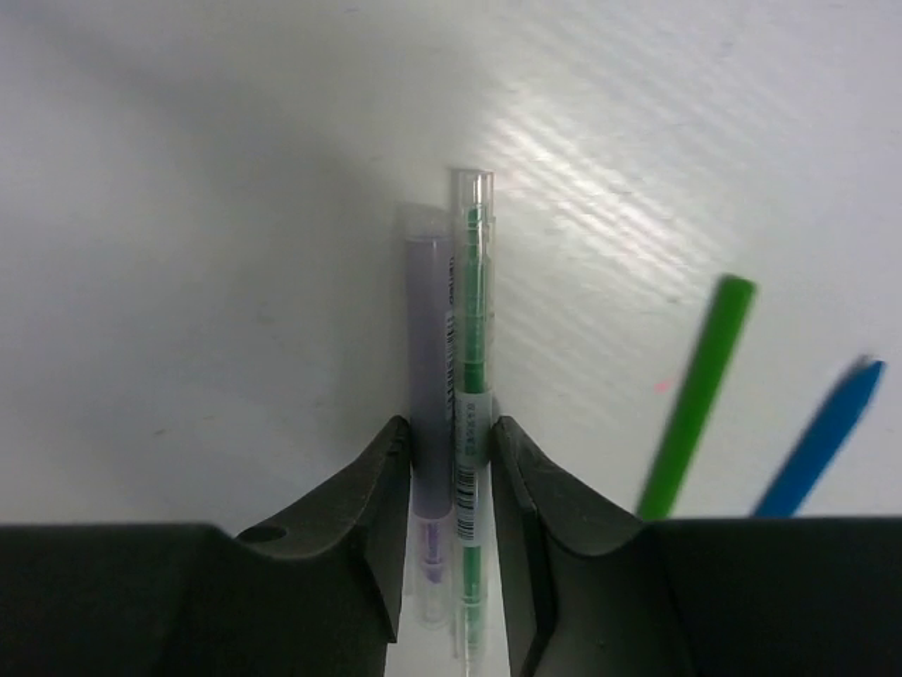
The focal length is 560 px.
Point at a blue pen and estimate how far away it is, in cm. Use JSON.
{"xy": [840, 412], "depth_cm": 15.6}
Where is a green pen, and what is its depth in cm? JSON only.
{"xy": [474, 186], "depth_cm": 13.0}
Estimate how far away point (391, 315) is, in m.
0.14
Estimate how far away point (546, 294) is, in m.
0.14
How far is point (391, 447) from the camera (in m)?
0.12
